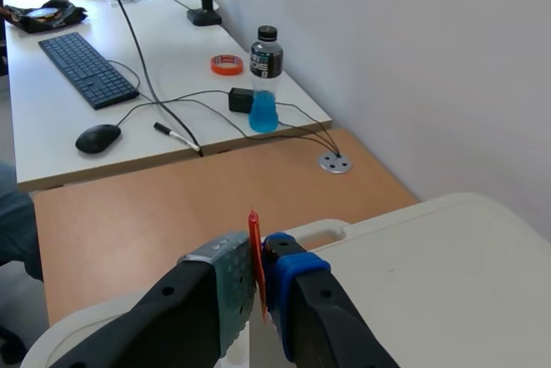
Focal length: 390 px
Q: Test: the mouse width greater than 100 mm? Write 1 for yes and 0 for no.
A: 0
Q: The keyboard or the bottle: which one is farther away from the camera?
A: The keyboard, by depth.
